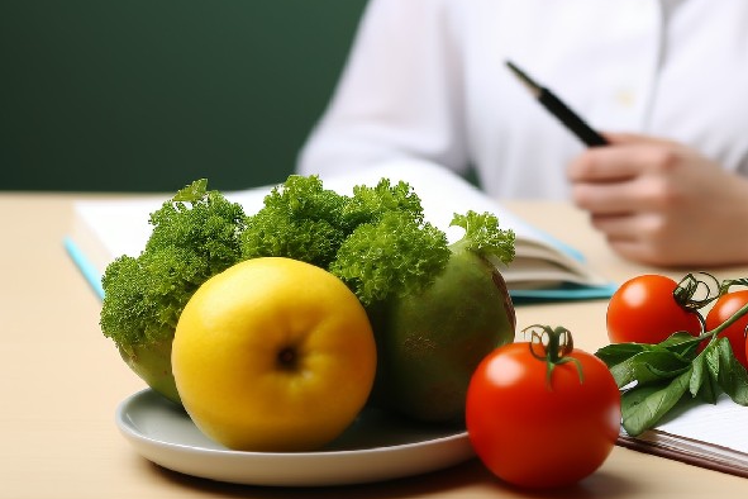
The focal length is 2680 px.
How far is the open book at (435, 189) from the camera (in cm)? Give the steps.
Opposite edges: (65, 247), (584, 258)
Real size ≈ 28.7 cm
Apparent size = √((584 - 65)² + (258 - 247)²) = 519 px
Depth = focal length · real size / apparent size = 2680 · 28.7 / 519 = 148.2 cm
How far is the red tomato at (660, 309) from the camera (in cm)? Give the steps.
Opposite edges: (606, 320), (701, 320)
Real size ≈ 4.3 cm
Apparent size = 701 - 606 = 95 px
Depth = focal length · real size / apparent size = 2680 · 4.3 / 95 = 121.3 cm
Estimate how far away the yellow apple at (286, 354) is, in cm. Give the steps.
Opposite edges: (170, 354), (376, 354)
Real size ≈ 8.1 cm
Apparent size = 376 - 170 = 206 px
Depth = focal length · real size / apparent size = 2680 · 8.1 / 206 = 105.4 cm
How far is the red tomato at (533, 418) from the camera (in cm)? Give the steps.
Opposite edges: (543, 325), (543, 490)
Real size ≈ 6.5 cm
Apparent size = 490 - 325 = 165 px
Depth = focal length · real size / apparent size = 2680 · 6.5 / 165 = 105.6 cm
